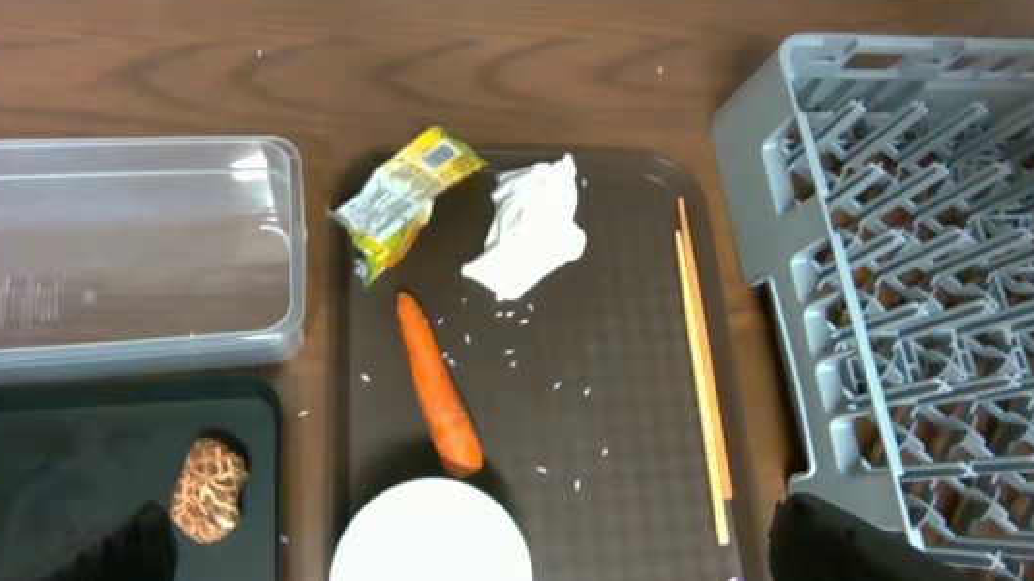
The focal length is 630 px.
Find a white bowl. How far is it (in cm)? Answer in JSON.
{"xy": [432, 576], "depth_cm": 39.7}
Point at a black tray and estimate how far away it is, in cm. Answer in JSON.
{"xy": [26, 500], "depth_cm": 39.6}
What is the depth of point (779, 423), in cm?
47.7
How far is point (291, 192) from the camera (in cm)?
38.5
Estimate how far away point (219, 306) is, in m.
0.450
